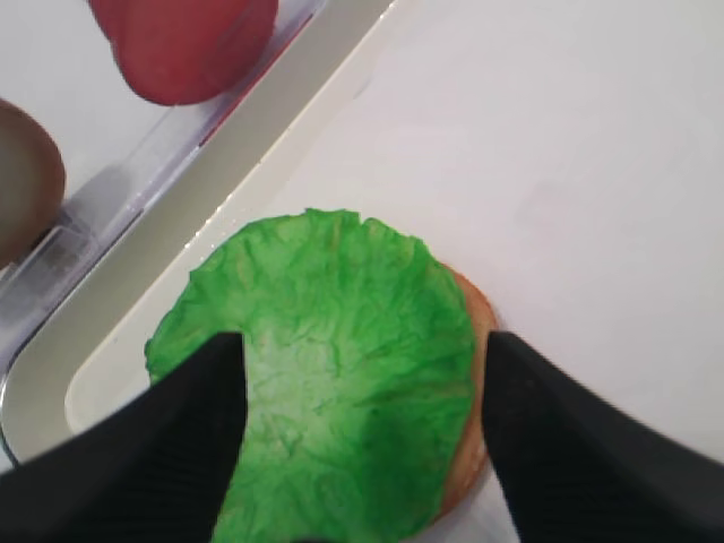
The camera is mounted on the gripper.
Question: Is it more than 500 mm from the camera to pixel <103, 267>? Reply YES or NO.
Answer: NO

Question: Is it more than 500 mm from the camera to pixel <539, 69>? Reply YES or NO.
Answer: NO

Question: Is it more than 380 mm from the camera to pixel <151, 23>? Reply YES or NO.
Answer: NO

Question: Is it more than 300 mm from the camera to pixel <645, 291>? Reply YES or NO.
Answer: NO

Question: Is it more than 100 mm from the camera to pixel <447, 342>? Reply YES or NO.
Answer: YES

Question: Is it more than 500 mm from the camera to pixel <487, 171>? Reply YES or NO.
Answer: NO

